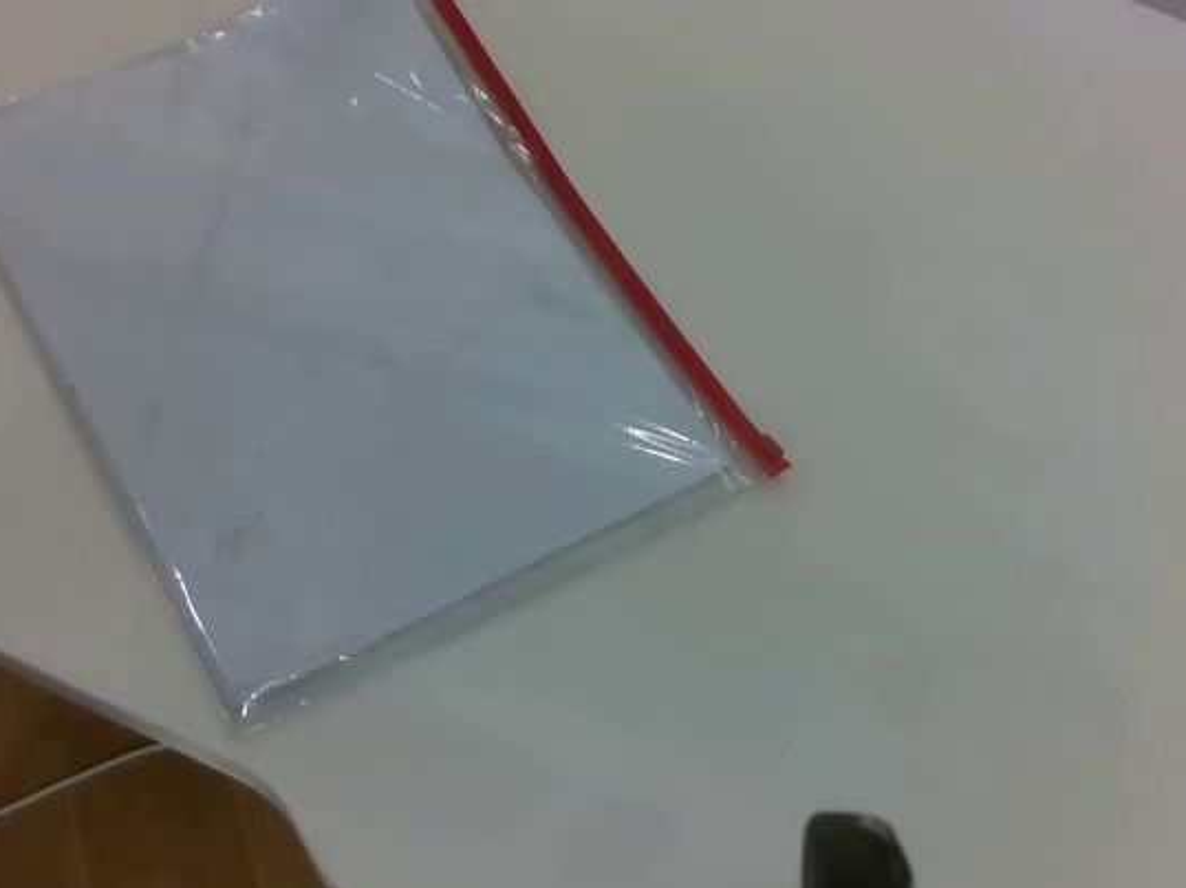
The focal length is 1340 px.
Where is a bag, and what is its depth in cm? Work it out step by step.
Position in the image: (338, 375)
Opposite edges: (86, 443), (574, 192)
Size in pixels = √((574 − 86)² + (443 − 192)²) = 549 px
Actual size ≈ 23.4 cm
Distance from the camera = focal length × actual size / size in pixels = 1340 × 23.4 / 549 = 57.1 cm
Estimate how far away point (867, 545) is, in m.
0.532
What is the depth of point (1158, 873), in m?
0.480
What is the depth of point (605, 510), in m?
0.527
